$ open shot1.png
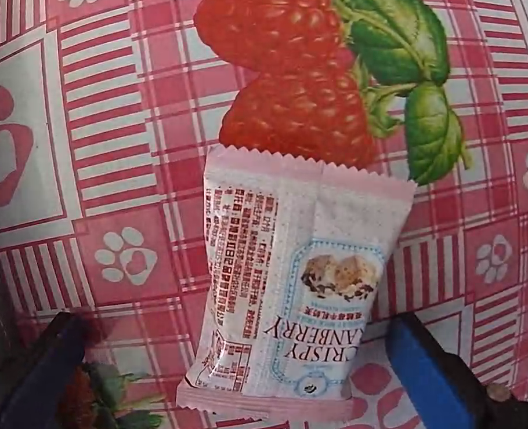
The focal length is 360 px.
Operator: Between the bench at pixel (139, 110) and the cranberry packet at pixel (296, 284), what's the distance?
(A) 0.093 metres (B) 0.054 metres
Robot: (A) 0.093 metres
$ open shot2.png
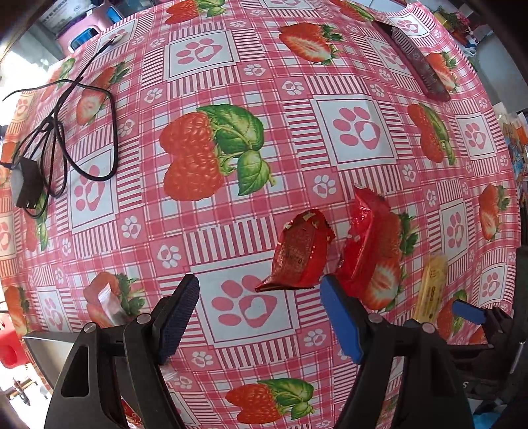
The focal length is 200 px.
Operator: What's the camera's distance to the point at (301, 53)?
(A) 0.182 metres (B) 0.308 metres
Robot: (A) 0.182 metres
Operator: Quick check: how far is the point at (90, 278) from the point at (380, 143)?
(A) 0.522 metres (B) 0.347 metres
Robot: (B) 0.347 metres
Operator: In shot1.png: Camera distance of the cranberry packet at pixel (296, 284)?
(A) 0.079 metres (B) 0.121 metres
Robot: (B) 0.121 metres
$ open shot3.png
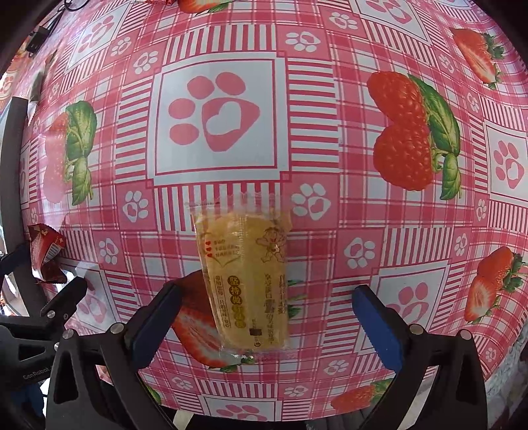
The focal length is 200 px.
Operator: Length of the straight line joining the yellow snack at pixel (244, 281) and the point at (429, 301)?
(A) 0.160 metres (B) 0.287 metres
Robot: (A) 0.160 metres
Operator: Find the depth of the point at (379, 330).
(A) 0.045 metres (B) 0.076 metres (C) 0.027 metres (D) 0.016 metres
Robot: (B) 0.076 metres
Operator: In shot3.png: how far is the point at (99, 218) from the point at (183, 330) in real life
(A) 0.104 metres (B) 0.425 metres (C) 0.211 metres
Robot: (A) 0.104 metres
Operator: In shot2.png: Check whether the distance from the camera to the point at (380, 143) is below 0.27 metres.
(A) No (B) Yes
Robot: (B) Yes
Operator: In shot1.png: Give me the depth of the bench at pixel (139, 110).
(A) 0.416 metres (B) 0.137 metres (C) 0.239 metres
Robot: (B) 0.137 metres
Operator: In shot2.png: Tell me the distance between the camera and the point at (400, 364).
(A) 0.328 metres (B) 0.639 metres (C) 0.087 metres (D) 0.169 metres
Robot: (D) 0.169 metres
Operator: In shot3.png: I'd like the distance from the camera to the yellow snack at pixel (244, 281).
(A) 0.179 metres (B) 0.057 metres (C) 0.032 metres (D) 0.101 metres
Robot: (D) 0.101 metres
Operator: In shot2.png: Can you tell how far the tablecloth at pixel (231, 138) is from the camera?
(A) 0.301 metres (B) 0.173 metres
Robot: (B) 0.173 metres
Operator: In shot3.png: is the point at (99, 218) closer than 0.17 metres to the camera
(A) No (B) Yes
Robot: (B) Yes
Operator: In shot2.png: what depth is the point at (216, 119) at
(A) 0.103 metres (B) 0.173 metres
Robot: (B) 0.173 metres
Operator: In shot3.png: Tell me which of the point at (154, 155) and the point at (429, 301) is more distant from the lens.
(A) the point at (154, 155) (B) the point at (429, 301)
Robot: (B) the point at (429, 301)
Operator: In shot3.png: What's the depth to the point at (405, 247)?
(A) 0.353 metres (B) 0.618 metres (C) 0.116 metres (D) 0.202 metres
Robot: (C) 0.116 metres
